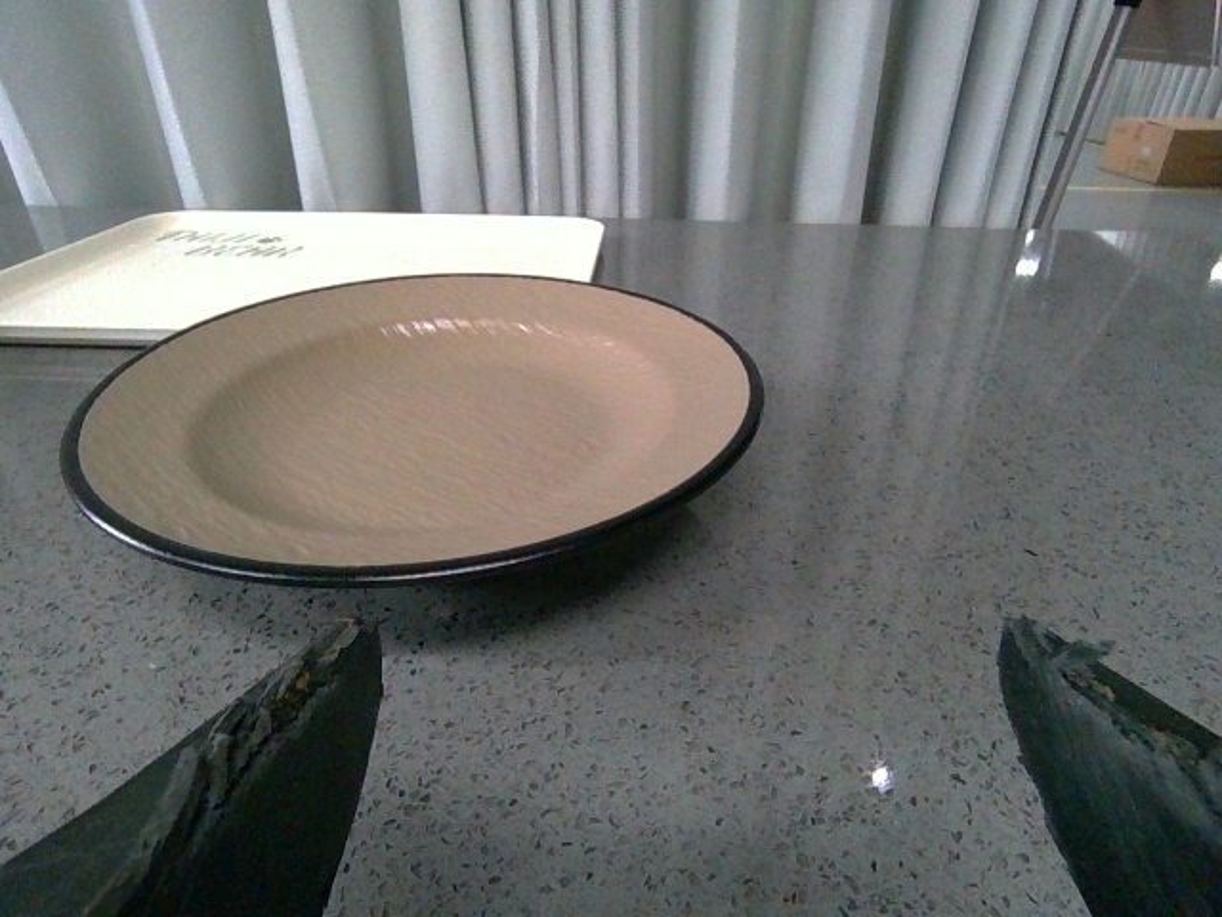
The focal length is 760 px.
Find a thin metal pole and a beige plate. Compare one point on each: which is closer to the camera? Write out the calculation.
Thin metal pole: pixel (1083, 109), depth ~ 62.9 cm
Beige plate: pixel (413, 413), depth ~ 30.1 cm
Compare the depths: 30.1 < 62.9
Answer: beige plate
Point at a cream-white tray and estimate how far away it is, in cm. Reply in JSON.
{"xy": [287, 260], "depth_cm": 55.1}
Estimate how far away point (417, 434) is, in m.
0.287
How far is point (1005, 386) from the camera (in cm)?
37.6
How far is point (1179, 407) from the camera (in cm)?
35.7
